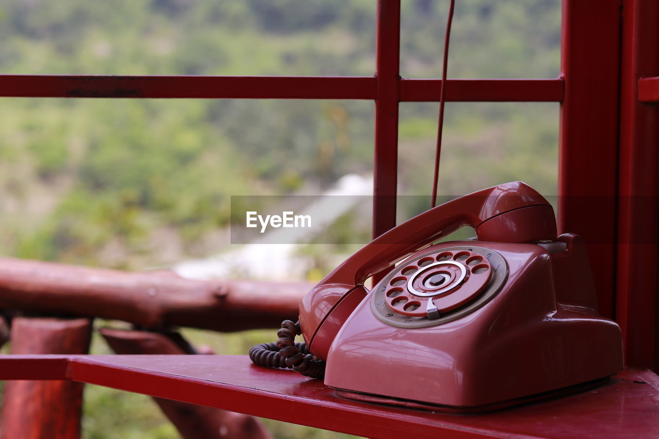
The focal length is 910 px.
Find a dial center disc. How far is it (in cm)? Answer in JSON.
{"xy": [436, 277], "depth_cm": 72.3}
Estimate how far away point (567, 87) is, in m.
0.908
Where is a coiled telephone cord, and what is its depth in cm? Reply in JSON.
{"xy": [288, 352], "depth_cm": 75.8}
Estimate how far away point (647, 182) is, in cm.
87.4
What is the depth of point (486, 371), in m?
0.638
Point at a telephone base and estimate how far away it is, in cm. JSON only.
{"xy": [475, 408], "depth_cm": 64.4}
